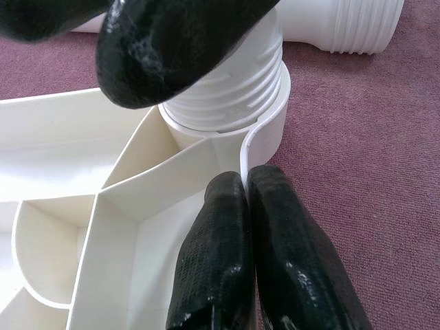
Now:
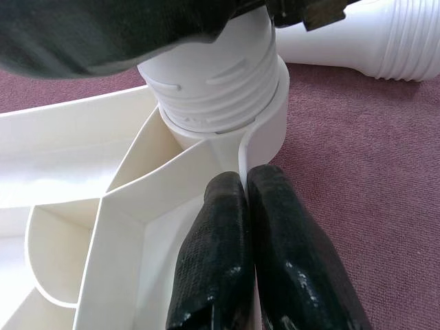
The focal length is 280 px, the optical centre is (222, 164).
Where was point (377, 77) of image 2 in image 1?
[331, 51]
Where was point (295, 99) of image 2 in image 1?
hidden
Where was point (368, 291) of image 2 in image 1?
hidden
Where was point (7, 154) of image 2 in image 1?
out of view
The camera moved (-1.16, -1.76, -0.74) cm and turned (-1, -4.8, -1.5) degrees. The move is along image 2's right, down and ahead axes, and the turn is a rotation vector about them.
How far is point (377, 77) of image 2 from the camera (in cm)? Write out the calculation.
Same point in image 1: (331, 51)
Lens distortion: small
Without the rotation = (331, 51) rotated by (1, 4.8, 1.5) degrees = (363, 44)
Shift in y = 44 - 77 = -33 px
Pixels from centre = 44 - 164 = -120 px
Depth = (focal length × move down - pixels from centre × move ahead) / shift = (280 × (-1.76) - (-120) × (-0.74)) / (-33) = (-492.8 - 88.8) / (-33) = -581.6 / (-33) = 17.6 cm
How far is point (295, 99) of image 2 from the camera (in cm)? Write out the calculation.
Same point in image 1: hidden, so can't triangulate
Estimated depth ≈ 18.9 cm
